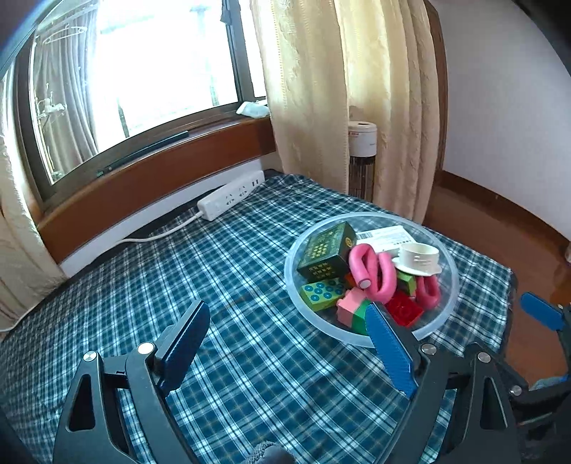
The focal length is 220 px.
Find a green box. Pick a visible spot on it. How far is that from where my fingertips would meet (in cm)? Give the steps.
Where the fingertips would meet: at (285, 299), depth ≈ 13.1 cm
Green box: at (326, 255), depth ≈ 25.0 cm
Ahead = object depth − fingertip depth = 25.0 − 13.1 = 11.9 cm
Right of the fingertips ≈ 4.6 cm
Down from the fingertips ≈ -1.9 cm
Straight-line distance = √(ahead² + right² + down²) = √(11.9² + 4.6² + (-1.9)²) = 12.9 cm
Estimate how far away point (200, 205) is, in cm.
42.9
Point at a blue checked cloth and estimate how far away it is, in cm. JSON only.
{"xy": [266, 376], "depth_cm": 19.3}
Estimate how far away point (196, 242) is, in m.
0.394
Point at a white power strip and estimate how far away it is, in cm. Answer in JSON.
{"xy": [221, 200], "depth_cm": 45.2}
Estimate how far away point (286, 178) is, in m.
0.538
